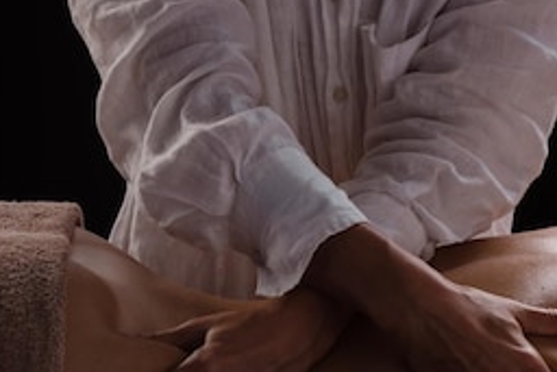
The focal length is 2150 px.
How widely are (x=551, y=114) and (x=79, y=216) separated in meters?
0.58

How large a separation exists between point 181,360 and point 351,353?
0.58 feet

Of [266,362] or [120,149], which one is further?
[120,149]

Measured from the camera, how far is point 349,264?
2.24m

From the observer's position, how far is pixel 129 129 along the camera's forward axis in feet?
8.33

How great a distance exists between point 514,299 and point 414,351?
16 centimetres

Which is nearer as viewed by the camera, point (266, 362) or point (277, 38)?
point (266, 362)

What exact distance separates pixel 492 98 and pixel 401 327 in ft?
1.29

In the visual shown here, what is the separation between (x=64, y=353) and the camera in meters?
2.14

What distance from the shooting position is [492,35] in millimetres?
2484

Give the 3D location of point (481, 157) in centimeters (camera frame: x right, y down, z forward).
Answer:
(23, -3, 246)

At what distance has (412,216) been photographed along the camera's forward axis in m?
2.39

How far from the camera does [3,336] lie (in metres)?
2.12

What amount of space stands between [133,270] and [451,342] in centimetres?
36

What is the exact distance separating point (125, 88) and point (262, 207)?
0.28 metres

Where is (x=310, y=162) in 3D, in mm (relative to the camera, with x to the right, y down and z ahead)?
(34, -26, 2352)

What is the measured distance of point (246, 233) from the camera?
7.71 feet

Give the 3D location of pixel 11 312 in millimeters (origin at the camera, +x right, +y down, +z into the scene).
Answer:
(-264, 125, 2128)

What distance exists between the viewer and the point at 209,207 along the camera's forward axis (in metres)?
2.38

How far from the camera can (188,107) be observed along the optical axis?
7.86 feet
